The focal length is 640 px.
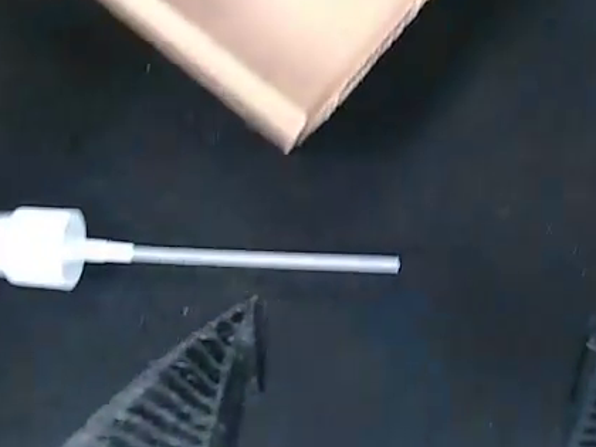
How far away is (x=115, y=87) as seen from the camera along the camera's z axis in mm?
201

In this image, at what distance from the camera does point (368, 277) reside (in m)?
0.206

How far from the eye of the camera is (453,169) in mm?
205

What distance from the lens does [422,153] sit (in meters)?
0.204

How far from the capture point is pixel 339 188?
0.204 meters

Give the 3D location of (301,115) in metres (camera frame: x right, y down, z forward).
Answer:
(0.001, -0.025, 0.151)

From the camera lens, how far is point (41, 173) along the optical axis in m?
0.202

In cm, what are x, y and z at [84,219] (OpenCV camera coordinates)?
(-6.6, -0.1, 20.3)

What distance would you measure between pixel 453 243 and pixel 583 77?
0.221ft

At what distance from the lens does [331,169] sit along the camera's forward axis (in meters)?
0.204

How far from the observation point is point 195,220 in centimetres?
20.4

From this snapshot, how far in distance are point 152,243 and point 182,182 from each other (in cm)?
2.1

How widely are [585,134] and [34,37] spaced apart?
0.174m

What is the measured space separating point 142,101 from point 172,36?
0.055m

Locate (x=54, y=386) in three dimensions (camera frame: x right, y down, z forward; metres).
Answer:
(-0.076, 0.051, 0.206)

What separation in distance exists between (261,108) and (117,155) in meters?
0.069

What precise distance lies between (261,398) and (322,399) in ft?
0.065

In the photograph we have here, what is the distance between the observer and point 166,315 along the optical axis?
0.206m
